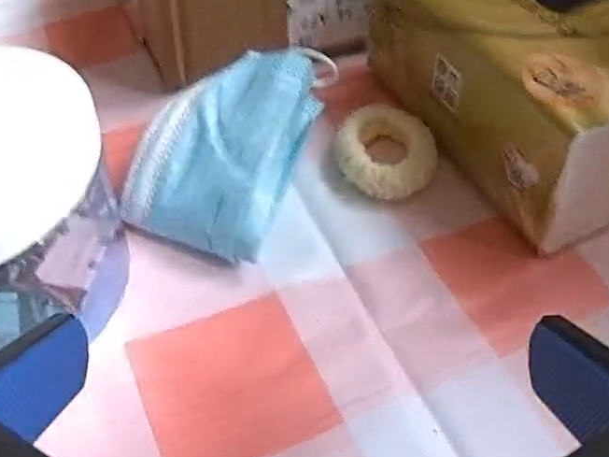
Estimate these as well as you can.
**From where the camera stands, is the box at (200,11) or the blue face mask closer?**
The blue face mask

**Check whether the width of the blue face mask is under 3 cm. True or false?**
False

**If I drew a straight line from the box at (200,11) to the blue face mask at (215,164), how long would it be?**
About 8.2 cm

